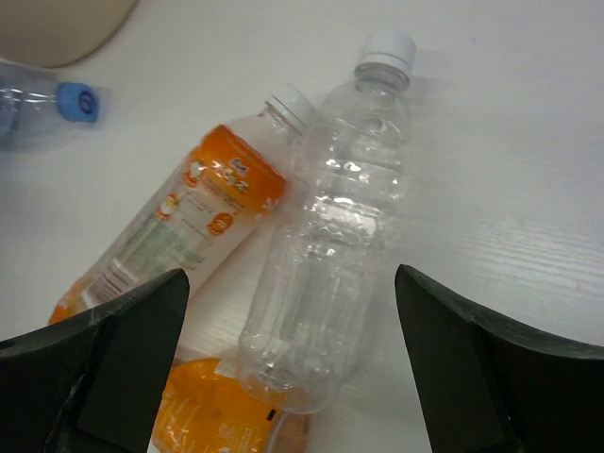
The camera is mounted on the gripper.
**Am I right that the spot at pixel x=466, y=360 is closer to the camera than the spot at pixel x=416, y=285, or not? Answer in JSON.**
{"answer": true}

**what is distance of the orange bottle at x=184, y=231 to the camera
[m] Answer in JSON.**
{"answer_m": 0.218}

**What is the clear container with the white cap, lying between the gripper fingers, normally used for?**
It is normally used for holding water or another drink.

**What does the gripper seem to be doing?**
It seems to be getting ready to pick up an item from the table.

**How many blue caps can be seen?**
One.

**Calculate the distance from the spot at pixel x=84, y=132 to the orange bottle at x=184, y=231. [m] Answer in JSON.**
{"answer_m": 0.194}

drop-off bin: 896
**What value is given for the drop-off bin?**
896

